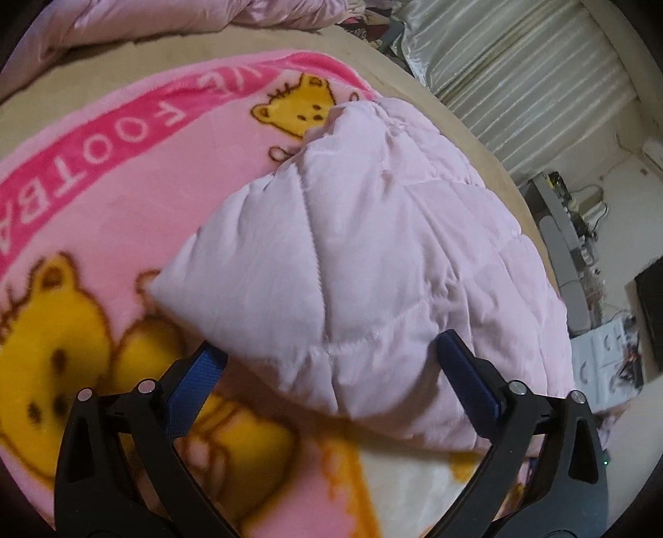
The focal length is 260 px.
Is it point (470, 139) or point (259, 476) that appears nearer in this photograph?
point (259, 476)

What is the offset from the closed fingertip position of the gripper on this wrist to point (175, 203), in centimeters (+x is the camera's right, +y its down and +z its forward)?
(-11.1, -7.8, 2.5)

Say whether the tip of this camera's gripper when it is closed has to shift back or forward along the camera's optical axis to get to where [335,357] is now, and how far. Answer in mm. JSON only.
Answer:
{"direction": "back", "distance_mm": 43}

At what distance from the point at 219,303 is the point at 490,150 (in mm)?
2828

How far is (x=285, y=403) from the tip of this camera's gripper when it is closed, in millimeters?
55

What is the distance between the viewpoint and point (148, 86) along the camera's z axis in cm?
17.8

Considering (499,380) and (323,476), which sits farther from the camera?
(323,476)

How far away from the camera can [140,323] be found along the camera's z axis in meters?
0.111

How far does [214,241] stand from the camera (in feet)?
0.296

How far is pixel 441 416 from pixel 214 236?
133mm

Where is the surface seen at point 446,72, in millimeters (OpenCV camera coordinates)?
(1010, -1674, 1595)

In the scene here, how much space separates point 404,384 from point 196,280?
93 millimetres

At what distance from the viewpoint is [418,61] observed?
1.616 m

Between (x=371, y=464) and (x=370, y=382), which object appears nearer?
(x=370, y=382)

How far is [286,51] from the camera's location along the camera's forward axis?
1.158 feet

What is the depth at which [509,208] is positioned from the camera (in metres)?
0.728

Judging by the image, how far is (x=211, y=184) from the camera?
17.7 cm

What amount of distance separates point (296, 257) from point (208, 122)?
21.1 cm

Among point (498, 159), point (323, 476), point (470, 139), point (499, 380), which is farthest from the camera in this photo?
point (498, 159)

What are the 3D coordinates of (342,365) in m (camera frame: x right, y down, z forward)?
(0.004, 0.037, 0.089)

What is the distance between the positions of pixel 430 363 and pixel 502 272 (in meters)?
0.080

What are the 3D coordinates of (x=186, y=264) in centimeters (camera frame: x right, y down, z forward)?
(-5.5, 0.0, 8.6)

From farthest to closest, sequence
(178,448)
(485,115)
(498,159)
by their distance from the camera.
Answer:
(498,159) > (485,115) > (178,448)

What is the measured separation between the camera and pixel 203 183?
0.174 meters

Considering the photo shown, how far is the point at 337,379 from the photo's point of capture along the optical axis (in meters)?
0.088

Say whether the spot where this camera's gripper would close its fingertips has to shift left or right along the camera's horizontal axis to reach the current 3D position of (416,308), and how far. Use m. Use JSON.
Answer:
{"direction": "right", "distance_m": 0.036}

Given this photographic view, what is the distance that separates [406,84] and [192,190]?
3.314 feet
